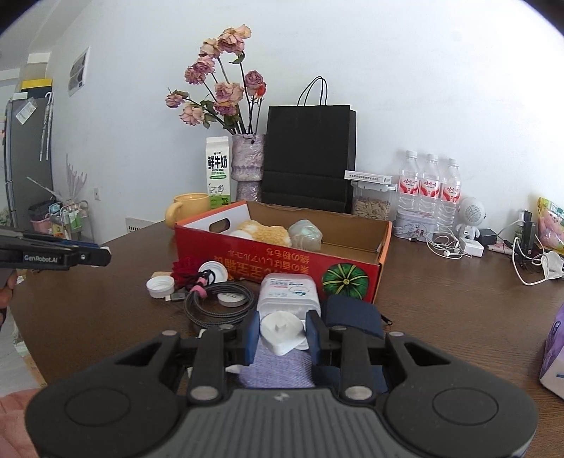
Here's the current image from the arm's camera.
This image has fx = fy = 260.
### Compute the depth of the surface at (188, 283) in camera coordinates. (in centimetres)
34.6 cm or so.

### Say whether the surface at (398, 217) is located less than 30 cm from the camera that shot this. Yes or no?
No.

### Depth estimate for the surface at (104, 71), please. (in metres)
Looks like 1.056 m.

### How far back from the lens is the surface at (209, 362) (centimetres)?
Maybe 7.0 cm.

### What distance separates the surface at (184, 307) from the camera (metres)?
About 0.282 m.

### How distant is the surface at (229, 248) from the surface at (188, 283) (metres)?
I get 0.076 m.

